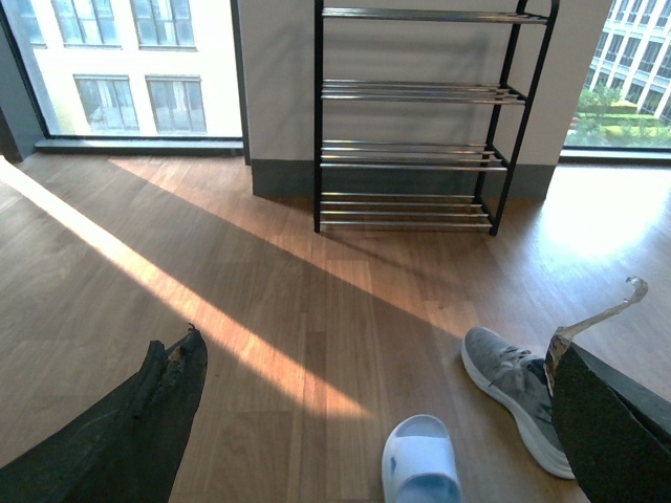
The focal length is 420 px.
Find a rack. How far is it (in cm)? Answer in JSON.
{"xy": [375, 210], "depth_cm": 121.7}
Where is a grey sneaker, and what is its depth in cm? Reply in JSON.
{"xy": [501, 369], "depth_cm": 66.8}
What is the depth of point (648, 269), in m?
1.00
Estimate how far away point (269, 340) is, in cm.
77.1
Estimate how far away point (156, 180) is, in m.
1.35
